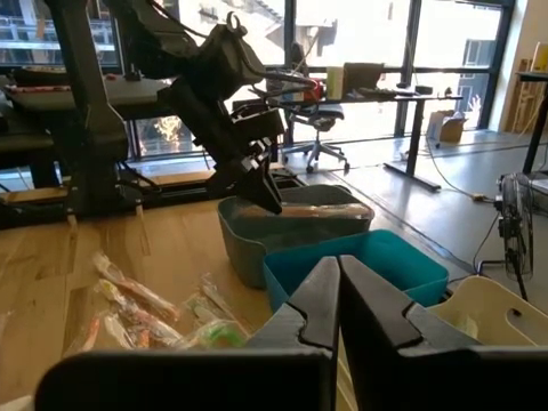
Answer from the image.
- What depth would a depth sensor at the camera report for point (480, 152)? In metres, please.
- It's about 4.00 m away.
- What depth would a depth sensor at the camera report for point (115, 281)? In metres, please.
- It's about 0.50 m away.
- What depth would a depth sensor at the camera report for point (333, 348)? In metres, please.
- It's about 0.06 m away.
- What depth would a depth sensor at the camera report for point (280, 22)? In metres, please.
- It's about 3.44 m away.
- What depth would a depth sensor at the camera report for point (67, 111)? In metres, please.
- It's about 0.91 m away.
- What depth would a depth sensor at the camera report for point (3, 37)? In metres, please.
- It's about 3.01 m away.
- Is the separation between point (432, 30) and the camera under 2.2 m? (yes/no)
- no
- how far point (432, 30) from point (333, 348)
In metres, please.
- 4.78 m
